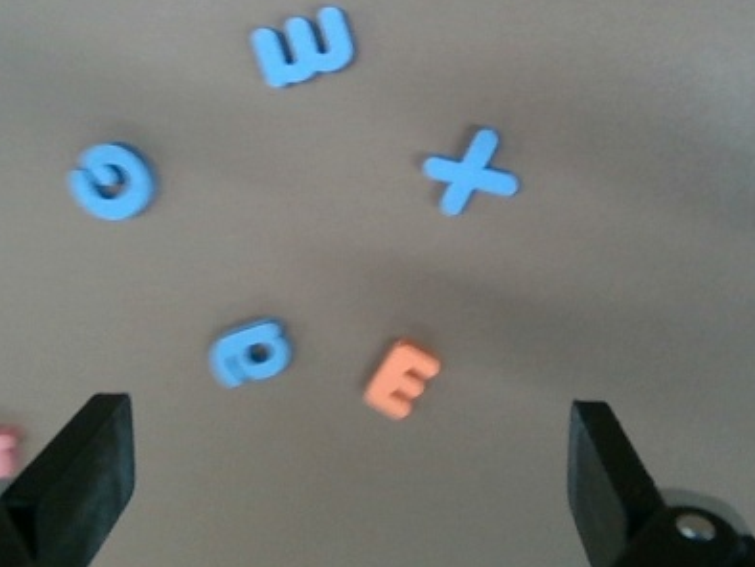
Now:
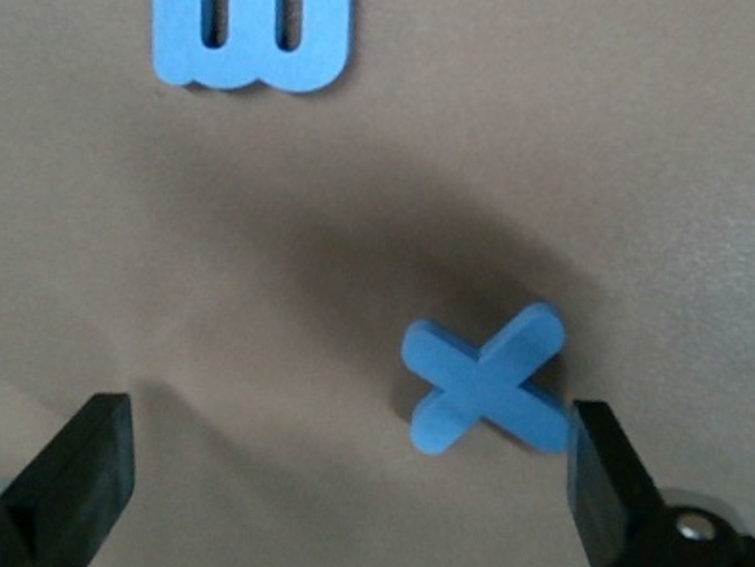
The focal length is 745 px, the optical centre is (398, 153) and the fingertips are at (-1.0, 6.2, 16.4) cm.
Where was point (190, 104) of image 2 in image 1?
[288, 94]
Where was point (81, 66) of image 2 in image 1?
[232, 95]
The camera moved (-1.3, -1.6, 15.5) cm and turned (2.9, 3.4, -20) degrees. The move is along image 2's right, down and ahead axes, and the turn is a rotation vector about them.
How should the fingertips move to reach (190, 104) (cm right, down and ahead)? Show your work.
Match in image 1: (288, 94)
Lens distortion: small
Without the rotation = (288, 94) rotated by (-2.9, -3.4, 20) degrees = (264, 89)
Disparity in x = 264 - 190 = 74 px
Pixels from centre = 264 - 398 = -134 px
Depth = (focal length × move right - pixels from centre × move ahead) / disparity = (745 × (-1.3) - (-134) × 15.5) / 74 = (-968.5 - (-2077)) / 74 = 1108.5 / 74 = 15.0 cm
Right of the camera = (x - centre x) × depth / focal length = (190 - 398) × 15.0 / 745 = -4.2 cm
Down from the camera = (y - centre y) × depth / focal length = (104 - 153) × 15.0 / 745 = -1.0 cm
From the fingertips = (right, down, depth) - fingertips = (-4.2, -1.0, 15.0) - (-1.0, 6.2, 16.4) = (-3.2, -7.2, -1.4) cm
Between the fingers? no
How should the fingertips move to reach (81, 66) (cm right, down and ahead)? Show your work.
Match in image 1: (232, 95)
Lens distortion: small
Without the rotation = (232, 95) rotated by (-2.9, -3.4, 20) degrees = (210, 70)
Disparity in x = 210 - 81 = 129 px
Pixels from centre = 210 - 398 = -188 px
Depth = (focal length × move right - pixels from centre × move ahead) / disparity = (745 × (-1.3) - (-188) × 15.5) / 129 = (-968.5 - (-2914)) / 129 = 1945.5 / 129 = 15.1 cm
Right of the camera = (x - centre x) × depth / focal length = (81 - 398) × 15.1 / 745 = -6.4 cm
Down from the camera = (y - centre y) × depth / focal length = (66 - 153) × 15.1 / 745 = -1.8 cm
From the fingertips = (right, down, depth) - fingertips = (-6.4, -1.8, 15.1) - (-1.0, 6.2, 16.4) = (-5.4, -8.0, -1.3) cm
Between the fingers? no
